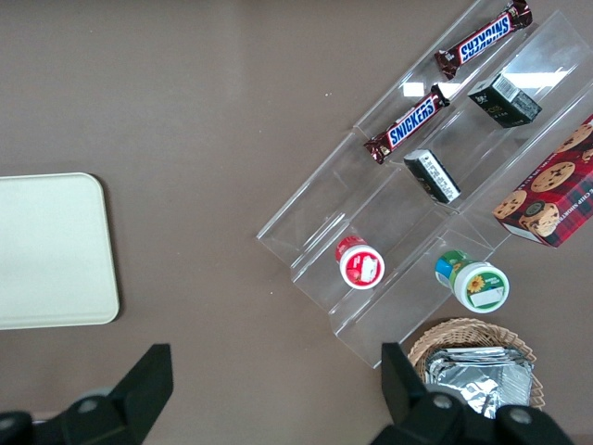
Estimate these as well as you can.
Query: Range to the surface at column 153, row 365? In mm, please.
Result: It's about 122 millimeters away.
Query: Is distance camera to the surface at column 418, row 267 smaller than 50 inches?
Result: yep
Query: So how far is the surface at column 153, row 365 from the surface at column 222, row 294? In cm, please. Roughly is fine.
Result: Around 52 centimeters, point to point.
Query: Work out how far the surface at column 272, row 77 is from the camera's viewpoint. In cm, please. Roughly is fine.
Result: About 57 centimeters from the camera.
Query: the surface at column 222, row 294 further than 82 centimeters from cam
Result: nope
